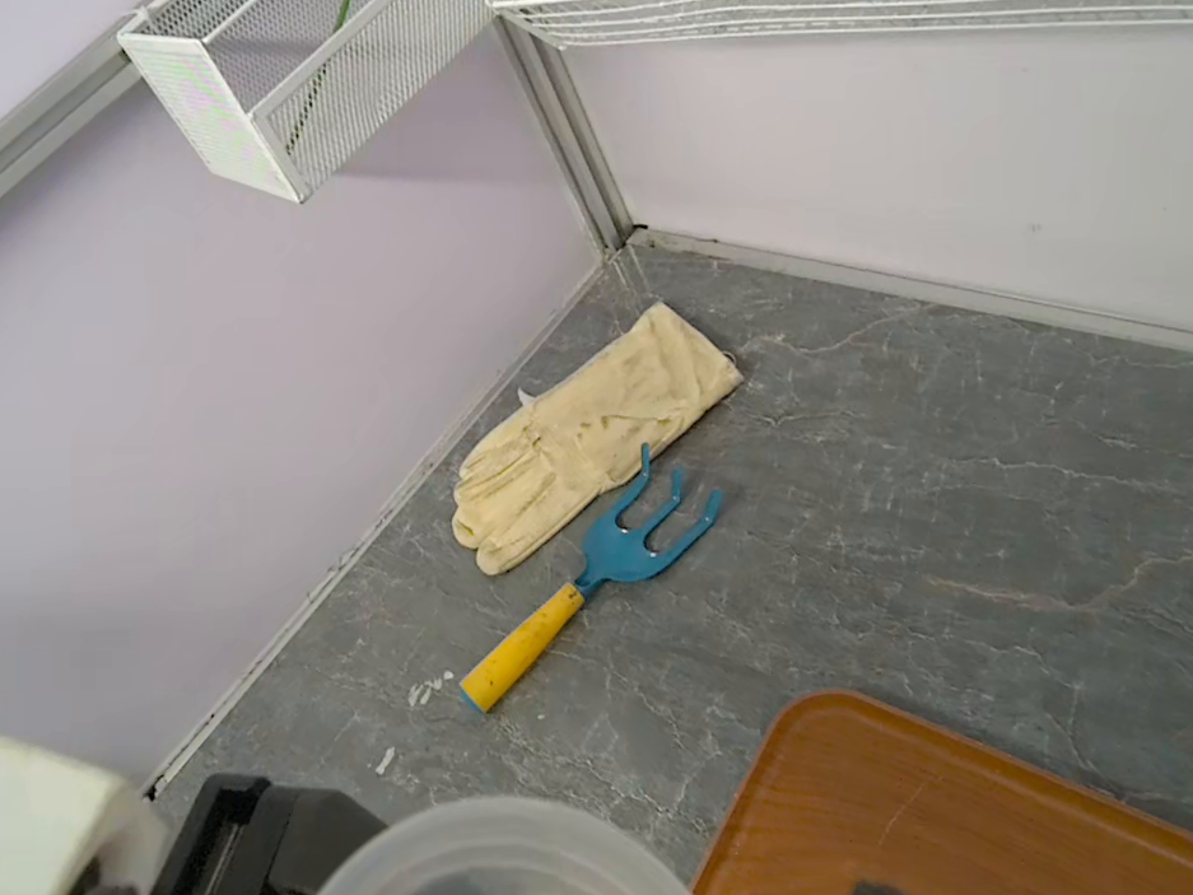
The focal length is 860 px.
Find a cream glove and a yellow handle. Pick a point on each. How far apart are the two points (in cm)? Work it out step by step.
Cream glove: at (559, 453), depth: about 68.0 cm
Yellow handle: at (499, 671), depth: about 57.4 cm
Difference in the image plane: about 14.5 cm
Depth difference = 68.0 - 57.4 = 10.6 cm
Straight-line distance = sqrt(difference in the image plane^2 + depth difference^2) = sqrt(14.5^2 + 10.6^2) = 18.0 cm
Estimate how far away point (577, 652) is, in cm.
57.3
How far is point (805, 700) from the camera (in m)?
0.47
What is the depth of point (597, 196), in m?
0.84
